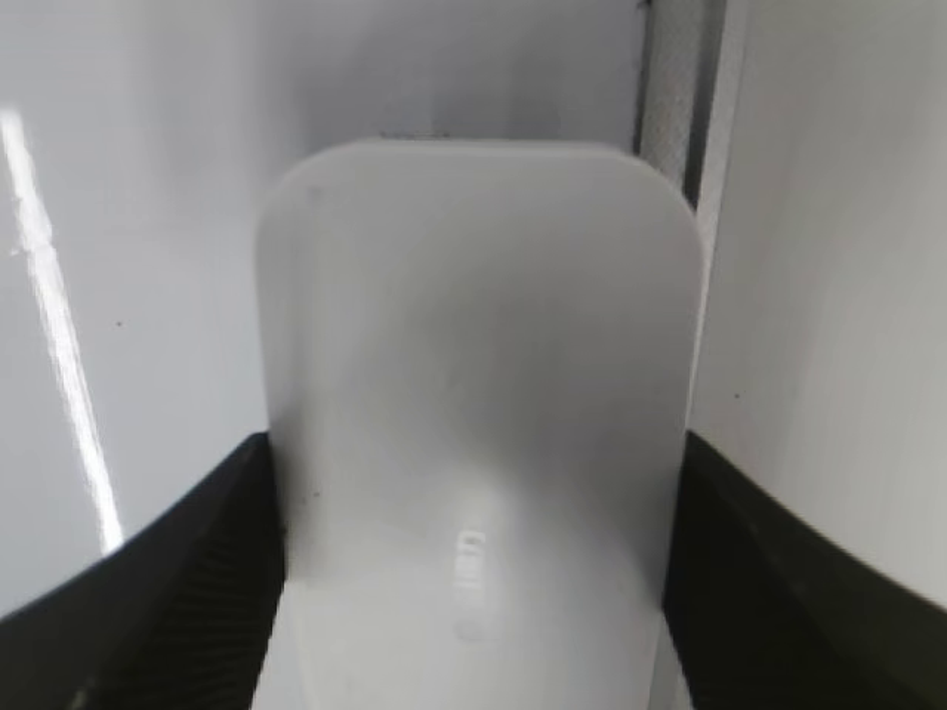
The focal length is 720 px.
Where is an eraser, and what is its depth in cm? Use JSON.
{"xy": [474, 296], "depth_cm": 10.4}
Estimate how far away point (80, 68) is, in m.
0.146
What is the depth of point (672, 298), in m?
0.104
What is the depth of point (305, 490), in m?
0.116
